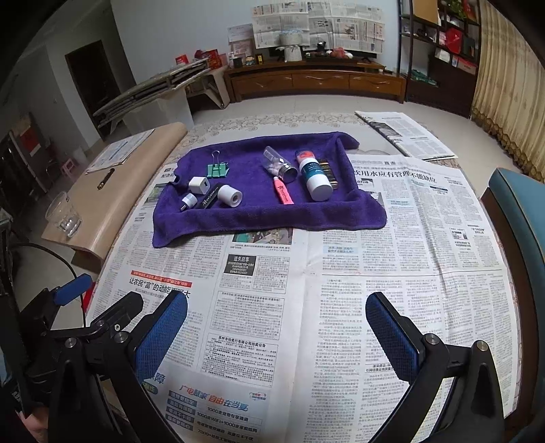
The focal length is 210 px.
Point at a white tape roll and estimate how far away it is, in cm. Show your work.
Pixel: (228, 194)
Opposite edges: (219, 190), (240, 201)
Size in pixels = sqrt((240 - 219)^2 + (201 - 190)^2) = 24 px
True size ≈ 3.9 cm
Distance = focal length * true size / size in pixels = 210 * 3.9 / 24 = 34.1 cm
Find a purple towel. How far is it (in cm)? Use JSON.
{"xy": [351, 208], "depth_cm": 27.0}
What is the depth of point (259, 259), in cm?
27.9
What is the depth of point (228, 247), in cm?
29.6
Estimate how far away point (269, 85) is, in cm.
167.6
